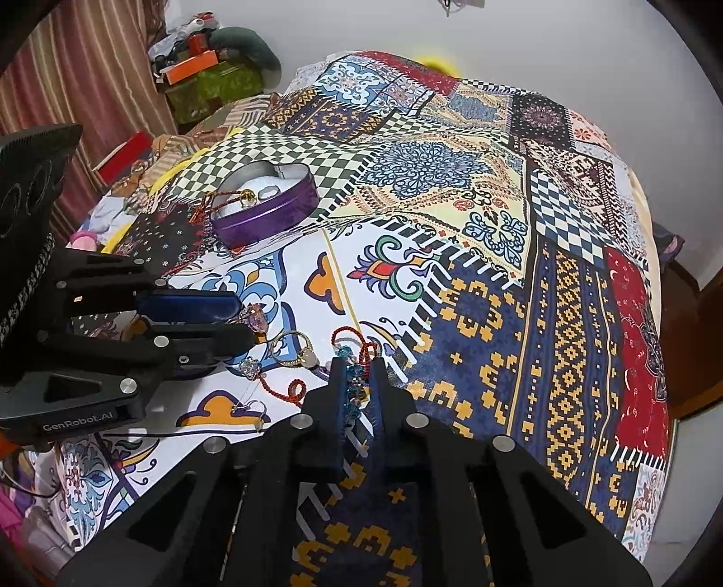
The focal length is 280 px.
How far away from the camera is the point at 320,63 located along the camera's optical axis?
44.9 centimetres

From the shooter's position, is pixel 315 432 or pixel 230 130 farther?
pixel 230 130

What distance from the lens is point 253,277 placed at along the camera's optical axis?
16.4cm

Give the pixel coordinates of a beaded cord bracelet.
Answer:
[355,384]

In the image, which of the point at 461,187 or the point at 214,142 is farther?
the point at 214,142

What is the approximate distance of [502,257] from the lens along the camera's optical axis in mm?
176

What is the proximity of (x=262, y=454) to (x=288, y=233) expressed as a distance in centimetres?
18.7

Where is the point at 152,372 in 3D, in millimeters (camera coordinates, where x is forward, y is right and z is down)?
(89, -80, 30)

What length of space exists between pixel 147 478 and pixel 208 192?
0.308 metres

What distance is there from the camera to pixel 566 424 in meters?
0.105

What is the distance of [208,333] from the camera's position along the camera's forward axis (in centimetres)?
12.0

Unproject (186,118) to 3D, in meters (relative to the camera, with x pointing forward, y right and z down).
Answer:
(1.211, -1.008, -1.097)

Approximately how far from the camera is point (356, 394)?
11.7 centimetres

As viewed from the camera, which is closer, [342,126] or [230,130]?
[342,126]

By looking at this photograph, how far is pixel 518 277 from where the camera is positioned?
0.169 metres

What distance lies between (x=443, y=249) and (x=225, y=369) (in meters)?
0.148

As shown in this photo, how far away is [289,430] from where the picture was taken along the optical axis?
75 millimetres

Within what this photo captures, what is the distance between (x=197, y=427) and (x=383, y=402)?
8.5 cm
